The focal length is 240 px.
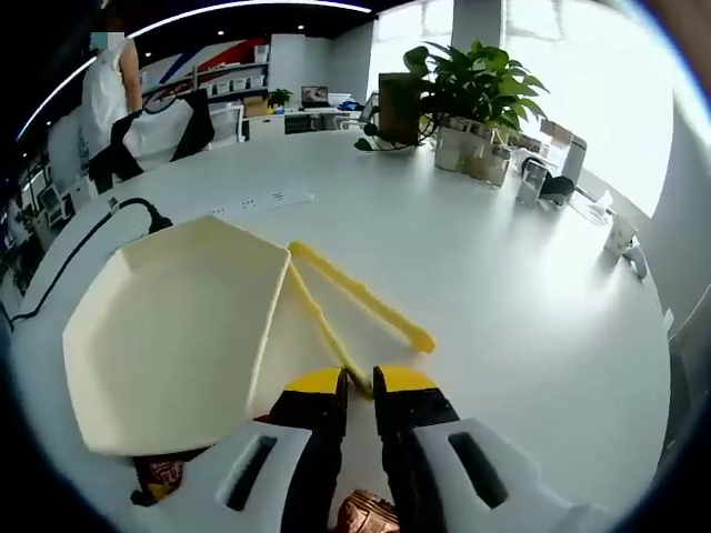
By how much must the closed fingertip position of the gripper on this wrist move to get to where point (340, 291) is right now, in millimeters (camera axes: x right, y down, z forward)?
(-13, -30, 45)

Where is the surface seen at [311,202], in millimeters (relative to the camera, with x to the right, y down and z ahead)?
(-64, -77, 280)

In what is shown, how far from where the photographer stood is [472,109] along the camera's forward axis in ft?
1.283

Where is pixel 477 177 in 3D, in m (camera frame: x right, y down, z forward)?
(0.255, -0.193, 0.450)

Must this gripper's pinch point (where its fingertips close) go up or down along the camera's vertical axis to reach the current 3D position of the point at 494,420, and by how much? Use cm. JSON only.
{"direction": "down", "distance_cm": 3.9}

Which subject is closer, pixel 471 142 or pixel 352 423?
pixel 352 423

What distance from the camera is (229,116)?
1.438 meters

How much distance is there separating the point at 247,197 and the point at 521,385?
14.25 inches

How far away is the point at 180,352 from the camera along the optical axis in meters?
0.107

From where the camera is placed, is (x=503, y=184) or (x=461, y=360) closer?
(x=461, y=360)

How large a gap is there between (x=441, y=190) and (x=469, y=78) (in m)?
0.306

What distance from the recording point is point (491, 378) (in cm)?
11.7

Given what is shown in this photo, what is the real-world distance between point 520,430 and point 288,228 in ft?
0.853

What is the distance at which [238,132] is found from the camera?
1.586 metres

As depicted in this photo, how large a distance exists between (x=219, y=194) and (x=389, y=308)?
30.8 centimetres

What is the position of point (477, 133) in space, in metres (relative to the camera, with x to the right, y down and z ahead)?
(0.245, -0.278, 0.400)

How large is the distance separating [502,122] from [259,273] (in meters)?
0.589

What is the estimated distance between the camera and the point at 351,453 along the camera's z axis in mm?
85

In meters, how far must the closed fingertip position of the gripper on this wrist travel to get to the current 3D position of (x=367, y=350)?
0.010

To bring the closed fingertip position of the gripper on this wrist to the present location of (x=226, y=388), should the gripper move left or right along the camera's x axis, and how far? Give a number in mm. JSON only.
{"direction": "left", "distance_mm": 69}

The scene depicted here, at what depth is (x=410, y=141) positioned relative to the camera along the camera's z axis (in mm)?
640

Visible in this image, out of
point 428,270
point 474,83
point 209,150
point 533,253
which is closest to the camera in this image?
point 428,270

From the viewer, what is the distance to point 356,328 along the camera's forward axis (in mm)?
145

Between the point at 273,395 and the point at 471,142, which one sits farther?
the point at 471,142

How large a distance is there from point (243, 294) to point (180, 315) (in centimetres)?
5.6

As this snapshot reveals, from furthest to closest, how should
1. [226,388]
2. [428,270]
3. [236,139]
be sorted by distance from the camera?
[236,139] > [428,270] > [226,388]

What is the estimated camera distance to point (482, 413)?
100 millimetres
